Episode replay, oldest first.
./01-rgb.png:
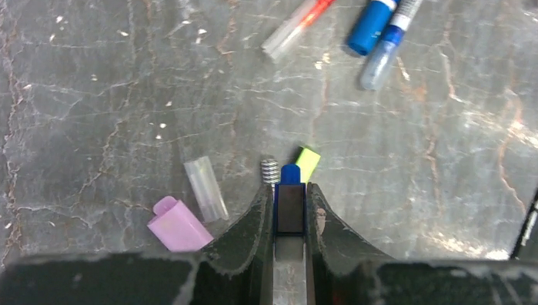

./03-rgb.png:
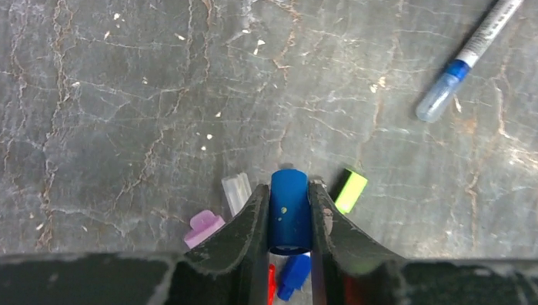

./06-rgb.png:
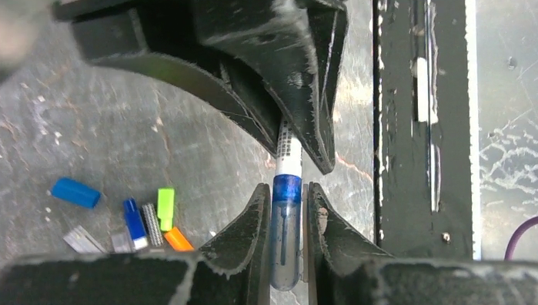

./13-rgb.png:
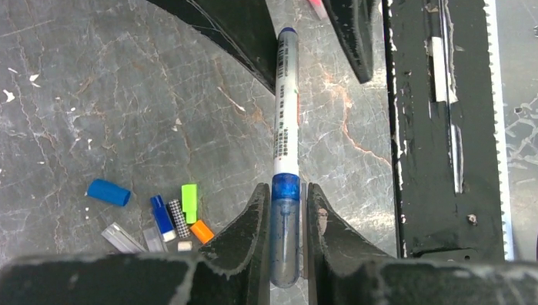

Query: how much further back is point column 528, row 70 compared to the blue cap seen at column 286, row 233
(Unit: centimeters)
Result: 22.2 cm
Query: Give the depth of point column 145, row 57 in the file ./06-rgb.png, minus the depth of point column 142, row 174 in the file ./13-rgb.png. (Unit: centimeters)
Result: -22.7 cm
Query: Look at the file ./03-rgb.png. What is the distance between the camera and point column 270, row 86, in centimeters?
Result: 19.3 cm
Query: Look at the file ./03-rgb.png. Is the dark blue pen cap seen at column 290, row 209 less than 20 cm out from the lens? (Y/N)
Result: Y
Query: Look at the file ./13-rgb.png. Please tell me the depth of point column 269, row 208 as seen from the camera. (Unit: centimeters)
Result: 11.9 cm
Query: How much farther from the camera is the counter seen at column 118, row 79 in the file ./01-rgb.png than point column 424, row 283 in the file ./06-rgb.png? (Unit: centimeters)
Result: 16.5 cm
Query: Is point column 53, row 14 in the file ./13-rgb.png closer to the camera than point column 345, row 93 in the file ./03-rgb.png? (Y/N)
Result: N
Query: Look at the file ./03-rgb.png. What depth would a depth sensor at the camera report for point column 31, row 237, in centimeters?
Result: 18.9 cm
